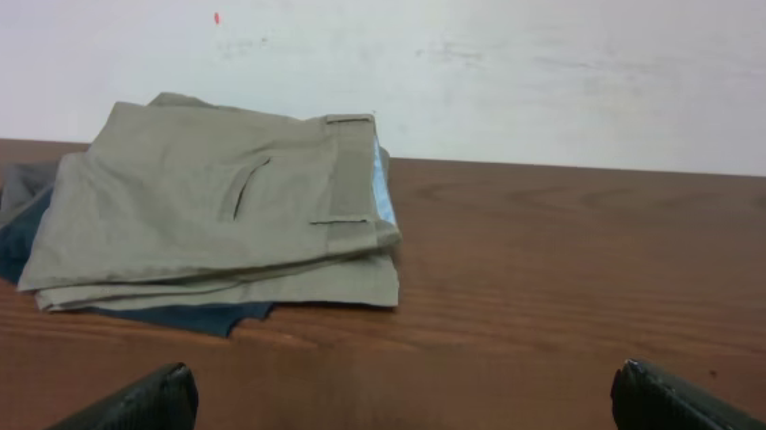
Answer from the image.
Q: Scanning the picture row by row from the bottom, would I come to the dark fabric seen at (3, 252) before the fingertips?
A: No.
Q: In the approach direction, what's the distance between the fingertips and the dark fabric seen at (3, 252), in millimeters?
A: About 244 mm along the axis.
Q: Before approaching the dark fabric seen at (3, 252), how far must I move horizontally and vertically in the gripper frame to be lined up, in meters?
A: Go 0.334 m to the left and 0.105 m down.
